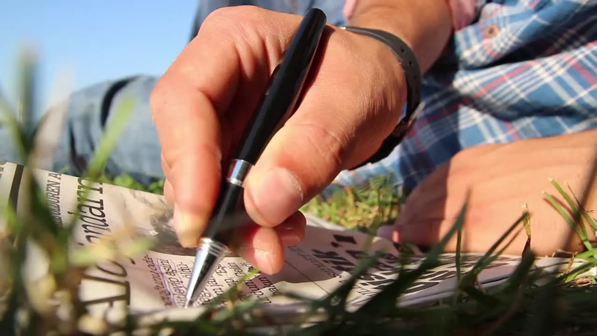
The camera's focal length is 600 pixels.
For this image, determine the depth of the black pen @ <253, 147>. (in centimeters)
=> That's 24.2 centimeters.
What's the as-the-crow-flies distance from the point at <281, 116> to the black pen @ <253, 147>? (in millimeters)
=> My estimate is 20 millimeters.
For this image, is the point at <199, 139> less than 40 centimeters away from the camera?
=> Yes
